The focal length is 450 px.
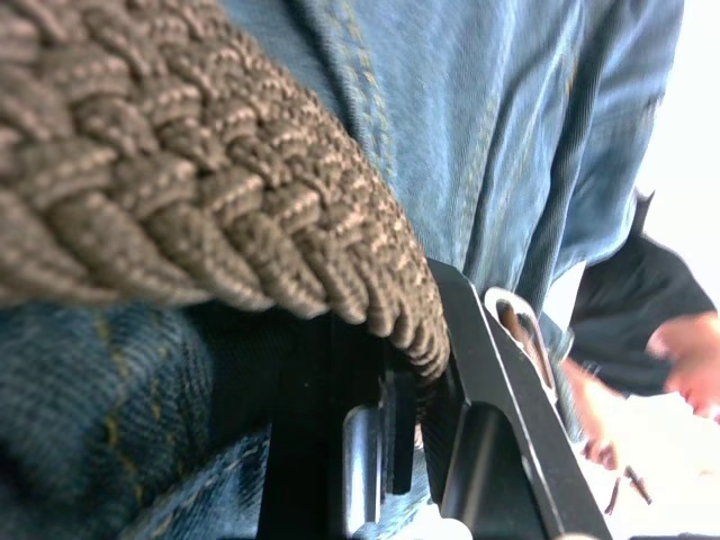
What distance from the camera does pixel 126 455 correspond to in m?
0.062

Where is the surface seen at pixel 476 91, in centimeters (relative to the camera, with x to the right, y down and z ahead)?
(3.2, -4.8, 12.1)

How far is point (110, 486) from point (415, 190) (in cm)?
8.0

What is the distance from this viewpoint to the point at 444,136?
0.112 m

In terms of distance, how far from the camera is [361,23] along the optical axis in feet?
0.285

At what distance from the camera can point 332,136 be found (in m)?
0.063

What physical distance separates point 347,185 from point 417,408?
3.4 centimetres

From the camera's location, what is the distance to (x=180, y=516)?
2.64 inches

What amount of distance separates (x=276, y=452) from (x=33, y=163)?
0.136 ft

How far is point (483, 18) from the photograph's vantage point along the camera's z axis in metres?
0.117

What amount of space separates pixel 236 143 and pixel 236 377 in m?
0.041

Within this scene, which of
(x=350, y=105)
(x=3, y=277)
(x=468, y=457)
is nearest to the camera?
(x=3, y=277)

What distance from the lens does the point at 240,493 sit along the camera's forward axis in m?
0.075

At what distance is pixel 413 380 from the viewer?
0.207ft

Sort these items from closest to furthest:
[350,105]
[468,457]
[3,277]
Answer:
[3,277] < [468,457] < [350,105]

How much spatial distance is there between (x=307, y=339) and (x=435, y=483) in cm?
2.9

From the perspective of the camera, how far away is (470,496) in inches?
2.39

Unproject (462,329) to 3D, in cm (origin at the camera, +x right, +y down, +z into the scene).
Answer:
(1.6, 0.9, 6.8)

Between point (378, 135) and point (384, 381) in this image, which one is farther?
point (378, 135)

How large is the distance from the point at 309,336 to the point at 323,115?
0.109 feet

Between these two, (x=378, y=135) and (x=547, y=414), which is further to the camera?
(x=378, y=135)

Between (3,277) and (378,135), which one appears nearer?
(3,277)

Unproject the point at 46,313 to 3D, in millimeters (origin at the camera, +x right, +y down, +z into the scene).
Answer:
(-39, 6, 54)
